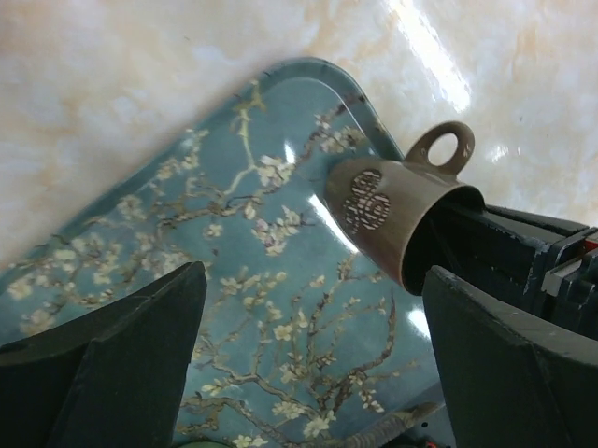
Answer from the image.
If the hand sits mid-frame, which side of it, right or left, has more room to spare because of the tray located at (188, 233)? Right
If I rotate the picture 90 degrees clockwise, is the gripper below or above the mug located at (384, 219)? Above
